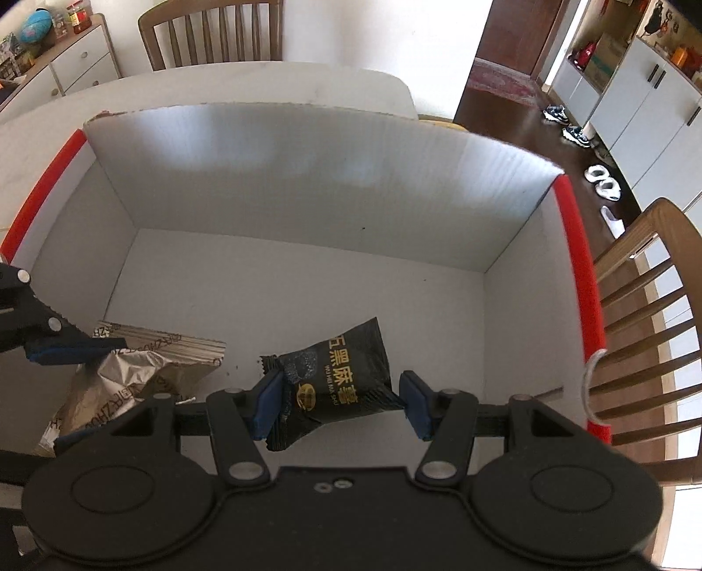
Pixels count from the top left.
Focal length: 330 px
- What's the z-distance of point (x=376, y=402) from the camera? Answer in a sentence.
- Relative to the camera, point (x=376, y=402) sits at a depth of 125mm.
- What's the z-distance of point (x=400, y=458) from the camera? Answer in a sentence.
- Relative to the camera, point (x=400, y=458) sits at a depth of 165mm.
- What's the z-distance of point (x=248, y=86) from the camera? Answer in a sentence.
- Relative to the camera, point (x=248, y=86) sits at a depth of 310mm.
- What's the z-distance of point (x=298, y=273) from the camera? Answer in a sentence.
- Relative to the camera, point (x=298, y=273) sits at a depth of 210mm.
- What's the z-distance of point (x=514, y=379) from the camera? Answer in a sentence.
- Relative to the camera, point (x=514, y=379) sits at a depth of 164mm.
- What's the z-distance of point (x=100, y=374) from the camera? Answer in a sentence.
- Relative to the camera, point (x=100, y=374) sits at a depth of 120mm.
